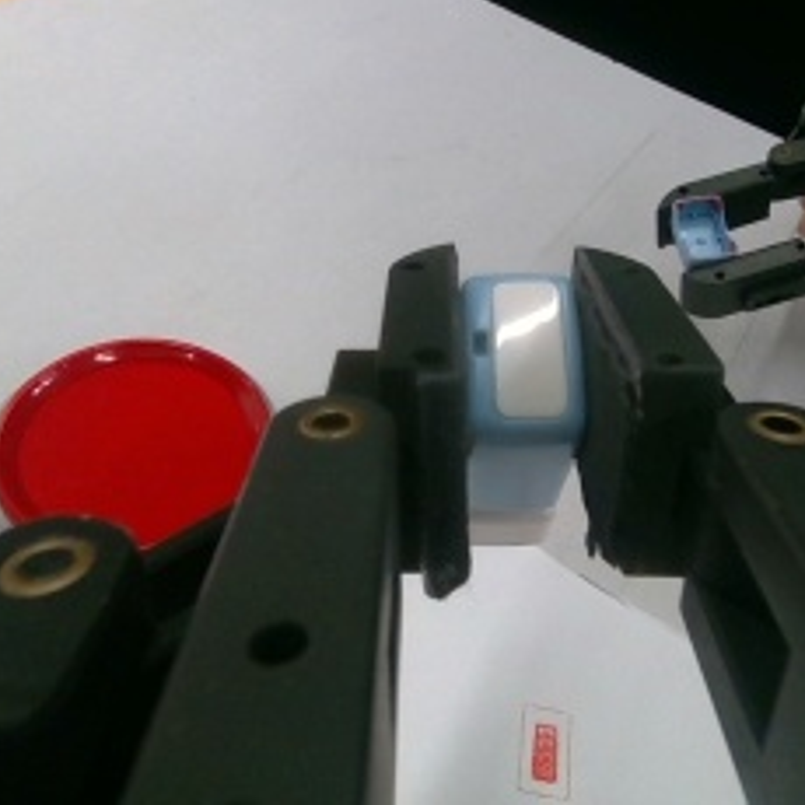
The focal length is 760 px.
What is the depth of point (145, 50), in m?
0.369
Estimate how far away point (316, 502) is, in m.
0.068
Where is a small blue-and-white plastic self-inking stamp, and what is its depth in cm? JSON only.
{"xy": [526, 390], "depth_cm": 10.2}
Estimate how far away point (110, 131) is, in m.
0.324
